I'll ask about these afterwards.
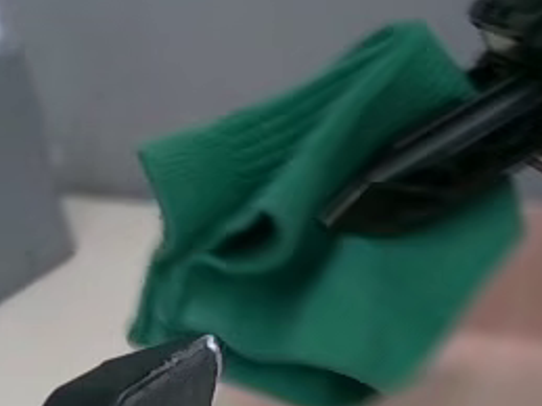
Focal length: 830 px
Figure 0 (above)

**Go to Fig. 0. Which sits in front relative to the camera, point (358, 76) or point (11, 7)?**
Point (358, 76)

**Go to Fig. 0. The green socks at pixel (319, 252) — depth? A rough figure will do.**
24 cm

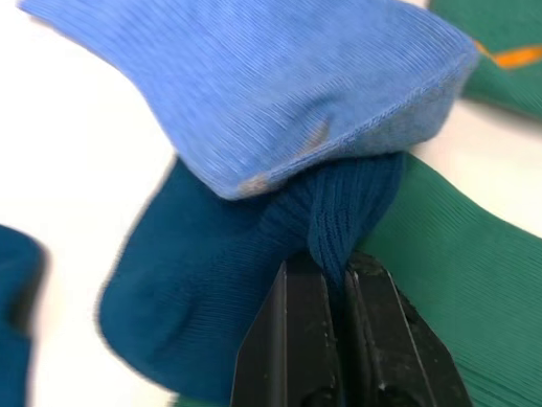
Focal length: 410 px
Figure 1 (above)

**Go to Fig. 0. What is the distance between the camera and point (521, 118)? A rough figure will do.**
23 cm

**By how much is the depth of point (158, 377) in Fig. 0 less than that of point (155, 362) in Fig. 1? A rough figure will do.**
2 cm

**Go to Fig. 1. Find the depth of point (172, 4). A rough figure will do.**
17 cm

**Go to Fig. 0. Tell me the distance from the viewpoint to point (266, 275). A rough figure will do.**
23 cm

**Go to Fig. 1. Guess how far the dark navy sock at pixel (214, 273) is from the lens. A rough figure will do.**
10 cm

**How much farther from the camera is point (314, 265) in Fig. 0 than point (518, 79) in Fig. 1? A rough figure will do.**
10 cm

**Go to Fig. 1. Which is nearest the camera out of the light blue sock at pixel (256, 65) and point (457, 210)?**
Point (457, 210)

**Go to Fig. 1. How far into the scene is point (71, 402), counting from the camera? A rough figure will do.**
14 cm

